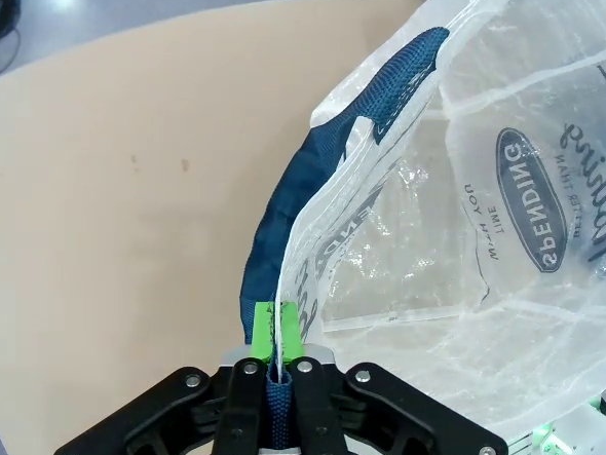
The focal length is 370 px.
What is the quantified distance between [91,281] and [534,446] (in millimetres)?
882

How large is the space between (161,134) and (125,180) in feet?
0.21

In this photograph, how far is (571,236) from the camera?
25.7 centimetres

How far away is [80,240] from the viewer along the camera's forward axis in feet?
1.20

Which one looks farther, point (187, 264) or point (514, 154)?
point (187, 264)

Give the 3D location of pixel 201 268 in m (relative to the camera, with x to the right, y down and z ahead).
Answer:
(-0.107, 0.043, 0.383)

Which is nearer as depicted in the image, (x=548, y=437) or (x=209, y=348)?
(x=209, y=348)

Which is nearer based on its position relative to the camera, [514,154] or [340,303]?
[514,154]

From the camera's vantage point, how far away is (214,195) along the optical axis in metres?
0.39

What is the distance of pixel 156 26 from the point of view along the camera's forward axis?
1.255 feet

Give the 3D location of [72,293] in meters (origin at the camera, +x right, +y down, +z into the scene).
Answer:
(-0.262, 0.073, 0.362)

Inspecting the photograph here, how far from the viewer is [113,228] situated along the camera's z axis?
371mm

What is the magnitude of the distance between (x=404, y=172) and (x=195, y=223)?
0.759 feet

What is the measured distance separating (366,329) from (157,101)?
0.34 metres

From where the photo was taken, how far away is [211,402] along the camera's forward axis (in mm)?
97

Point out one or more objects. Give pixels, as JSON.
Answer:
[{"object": "navy strap", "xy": [286, 201]}, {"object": "oval logo", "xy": [531, 201]}]

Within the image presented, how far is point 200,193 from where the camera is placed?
38.5 cm

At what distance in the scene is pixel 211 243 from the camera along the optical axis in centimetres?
38.5
